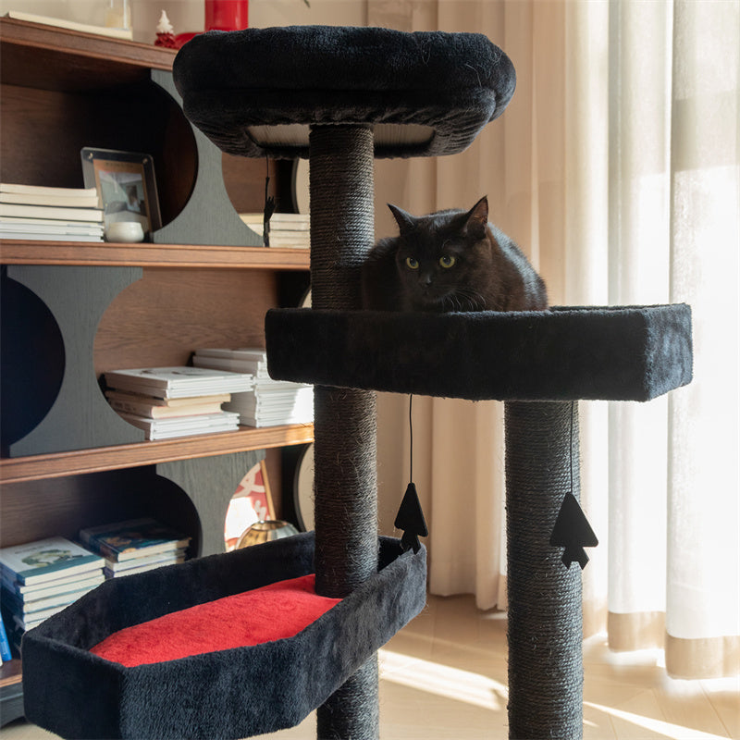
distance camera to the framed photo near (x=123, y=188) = 2.33 m
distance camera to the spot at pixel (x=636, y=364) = 1.39 m
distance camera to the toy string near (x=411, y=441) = 1.59 m
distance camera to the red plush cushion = 1.55 m
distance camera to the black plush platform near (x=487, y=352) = 1.45 m
